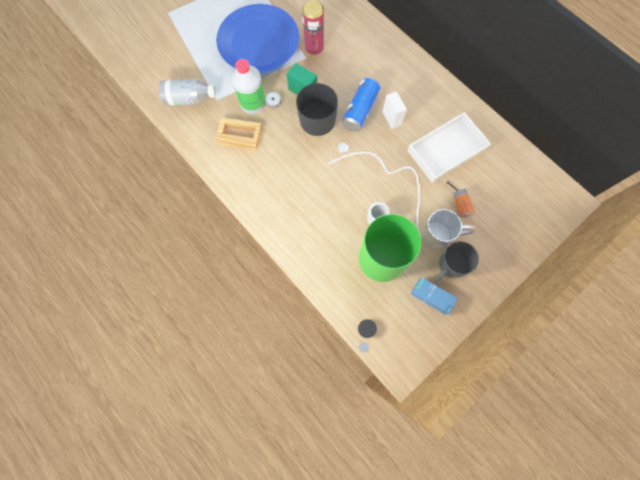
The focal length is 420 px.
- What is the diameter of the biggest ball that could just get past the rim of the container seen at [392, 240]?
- 109 millimetres
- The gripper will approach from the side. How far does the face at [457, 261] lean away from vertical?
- 90 degrees
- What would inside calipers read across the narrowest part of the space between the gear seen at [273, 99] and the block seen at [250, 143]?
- 58 millimetres
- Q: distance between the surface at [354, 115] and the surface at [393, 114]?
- 95 millimetres
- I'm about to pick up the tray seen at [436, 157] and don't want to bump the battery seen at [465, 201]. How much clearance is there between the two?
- 51 millimetres
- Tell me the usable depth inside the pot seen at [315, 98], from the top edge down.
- 74 millimetres
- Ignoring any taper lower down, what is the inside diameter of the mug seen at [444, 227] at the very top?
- 71 millimetres
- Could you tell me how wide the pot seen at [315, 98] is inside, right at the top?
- 99 millimetres
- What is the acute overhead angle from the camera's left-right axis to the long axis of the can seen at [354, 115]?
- 65 degrees
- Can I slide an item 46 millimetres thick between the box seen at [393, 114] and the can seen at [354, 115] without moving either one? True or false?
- false
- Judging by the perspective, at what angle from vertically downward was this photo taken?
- 16 degrees
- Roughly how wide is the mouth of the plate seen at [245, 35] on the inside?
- 219 millimetres
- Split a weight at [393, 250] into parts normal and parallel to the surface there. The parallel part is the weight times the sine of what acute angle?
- 0 degrees
